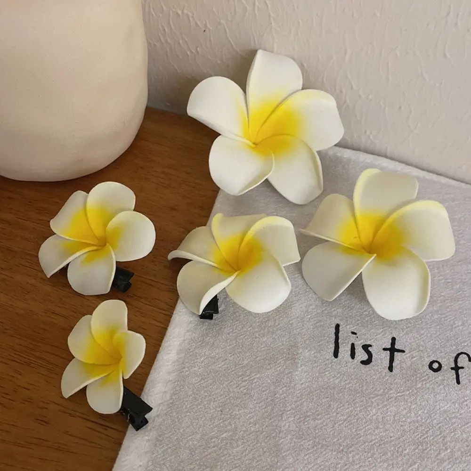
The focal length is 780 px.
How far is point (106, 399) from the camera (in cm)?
36.2
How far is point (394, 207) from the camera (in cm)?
40.5
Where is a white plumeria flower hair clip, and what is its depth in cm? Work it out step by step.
Location: (267, 129)
Opposite edges: (207, 78), (321, 174)
Size in the image = √((321 − 207)² + (174 − 78)²) = 149 px
True size ≈ 8.2 cm
Distance = focal length × true size ÷ size in the image = 780 × 8.2 ÷ 149 = 42.9 cm
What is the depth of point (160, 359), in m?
0.383
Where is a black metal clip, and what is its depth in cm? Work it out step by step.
Location: (134, 409)
Opposite edges: (124, 386), (142, 426)
Size in the image = √((142 − 124)² + (426 − 386)²) = 44 px
True size ≈ 2.1 cm
Distance = focal length × true size ÷ size in the image = 780 × 2.1 ÷ 44 = 37.2 cm
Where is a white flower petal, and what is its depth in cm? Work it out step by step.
Location: (270, 86)
Opposite edges: (251, 140), (283, 56)
Size in the image = √((283 − 251)² + (140 − 56)²) = 90 px
True size ≈ 5.0 cm
Distance = focal length × true size ÷ size in the image = 780 × 5.0 ÷ 90 = 43.3 cm
